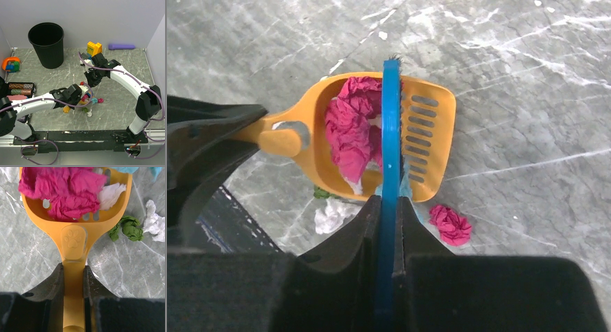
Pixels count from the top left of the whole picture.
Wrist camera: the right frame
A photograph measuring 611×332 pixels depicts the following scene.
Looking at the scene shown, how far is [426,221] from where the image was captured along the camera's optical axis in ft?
0.99

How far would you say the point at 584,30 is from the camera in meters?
0.21

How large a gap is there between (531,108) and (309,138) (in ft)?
0.58

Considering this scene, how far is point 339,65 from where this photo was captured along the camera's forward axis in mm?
274

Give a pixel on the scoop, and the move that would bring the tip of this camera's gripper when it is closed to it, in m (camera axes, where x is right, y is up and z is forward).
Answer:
[429,138], offset (0.030, 0.039, 0.082)

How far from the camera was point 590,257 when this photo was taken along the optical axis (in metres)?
0.27

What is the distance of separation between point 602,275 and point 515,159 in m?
0.14

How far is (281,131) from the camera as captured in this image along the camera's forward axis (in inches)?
8.07

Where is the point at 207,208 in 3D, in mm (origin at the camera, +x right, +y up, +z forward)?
(-223, -53, 379)

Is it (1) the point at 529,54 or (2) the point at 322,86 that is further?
(1) the point at 529,54

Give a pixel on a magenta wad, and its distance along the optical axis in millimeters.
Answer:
[450,225], 282 millimeters

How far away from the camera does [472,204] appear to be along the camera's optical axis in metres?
0.28

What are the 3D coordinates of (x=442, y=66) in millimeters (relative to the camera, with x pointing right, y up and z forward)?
(45, 83, 250)

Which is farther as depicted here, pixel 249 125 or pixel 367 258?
pixel 249 125

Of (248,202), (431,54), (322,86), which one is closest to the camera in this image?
(322,86)

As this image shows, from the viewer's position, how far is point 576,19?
0.21 meters

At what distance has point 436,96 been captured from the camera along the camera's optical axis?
214 millimetres

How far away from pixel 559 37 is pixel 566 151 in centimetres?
9.0

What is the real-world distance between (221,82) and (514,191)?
12.15 inches
